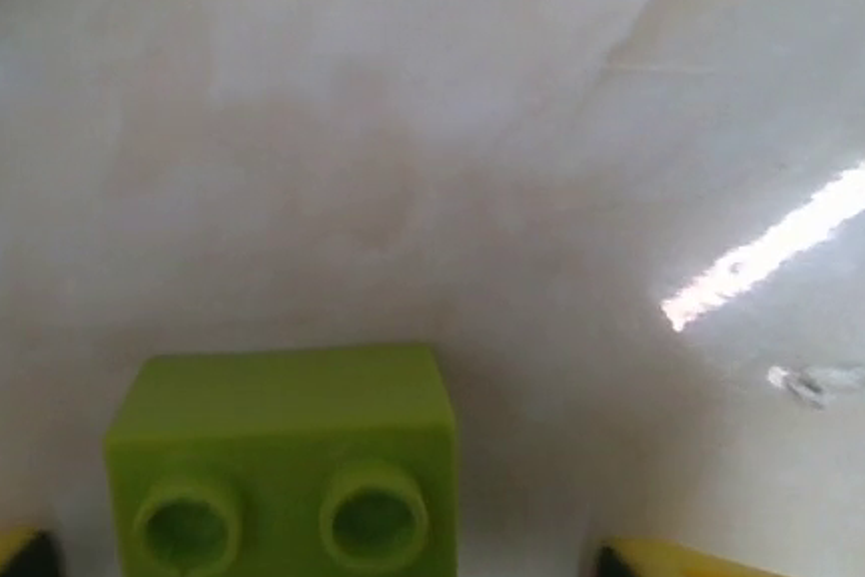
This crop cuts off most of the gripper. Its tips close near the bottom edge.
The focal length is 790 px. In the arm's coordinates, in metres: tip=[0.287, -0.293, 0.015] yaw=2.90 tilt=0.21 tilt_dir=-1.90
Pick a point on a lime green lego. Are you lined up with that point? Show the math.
Lime green lego: at (283, 479)
Where the gripper would land: (323, 572)
Error right in the picture ~ -0.004 m
Error up in the picture ~ 0.022 m
Picture right, in the arm's axes = (cos(yaw), sin(yaw)) = (cos(2.90), sin(2.90)) = (-0.971, 0.239)
Picture up, in the arm's axes = (-sin(yaw), cos(yaw)) = (-0.239, -0.971)
Move = error right * picture right + error up * picture up = -0.004 * (-0.971, 0.239) + 0.022 * (-0.239, -0.971) = (-0.001, -0.022) m
Goal = tip + move = (0.287, -0.293) + (-0.001, -0.022) = (0.286, -0.315) m
Distance to move = sqrt((-0.001)**2 + (-0.022)**2) = 0.022 m
Lined up (within 0.02 m)? 0.022 >= 0.02, so no
